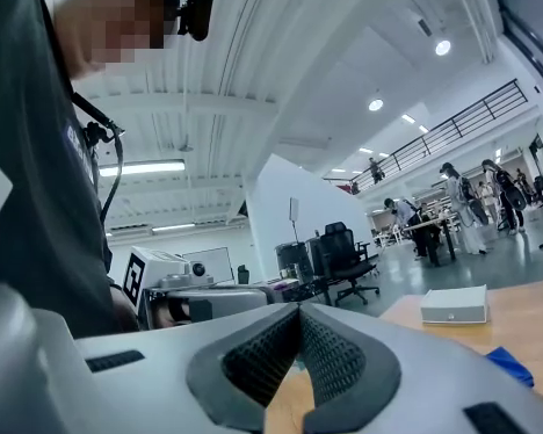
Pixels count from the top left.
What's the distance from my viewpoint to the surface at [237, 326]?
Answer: roughly 79 mm
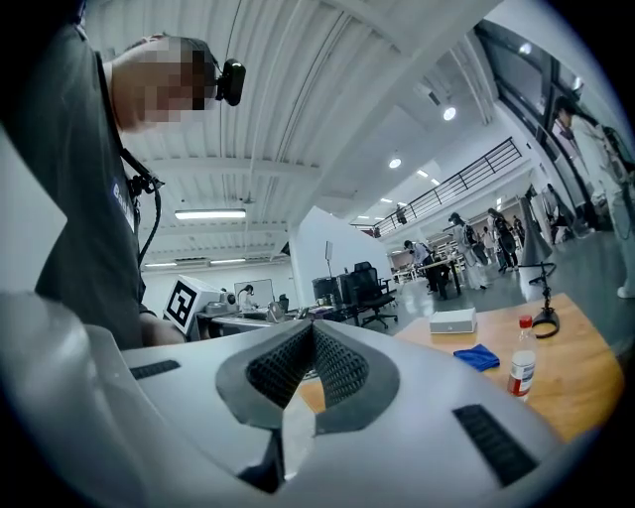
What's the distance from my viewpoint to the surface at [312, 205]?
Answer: roughly 2828 mm
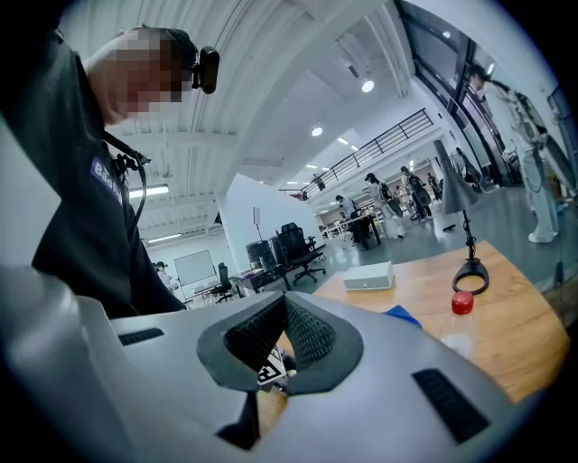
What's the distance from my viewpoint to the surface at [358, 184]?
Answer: roughly 4998 mm
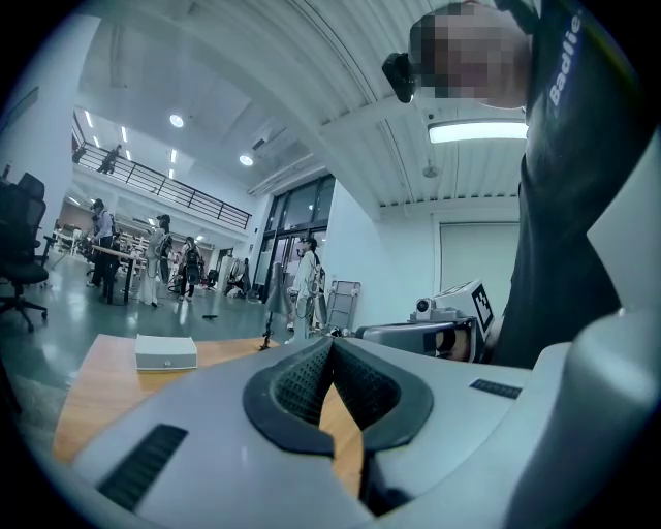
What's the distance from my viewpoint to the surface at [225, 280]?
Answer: roughly 5036 mm
